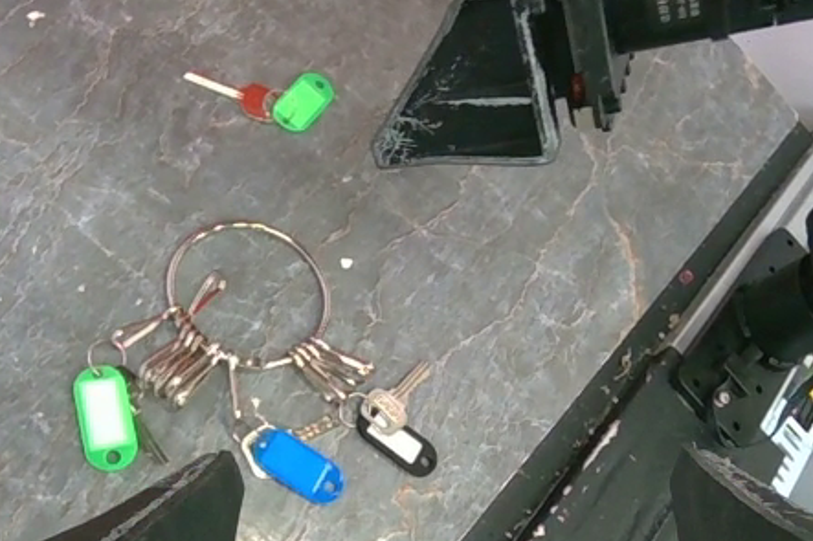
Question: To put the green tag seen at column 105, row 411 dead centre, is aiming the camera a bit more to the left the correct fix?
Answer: Yes

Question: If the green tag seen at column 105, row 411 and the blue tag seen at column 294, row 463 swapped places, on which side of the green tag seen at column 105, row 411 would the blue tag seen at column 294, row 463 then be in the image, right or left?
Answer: Left

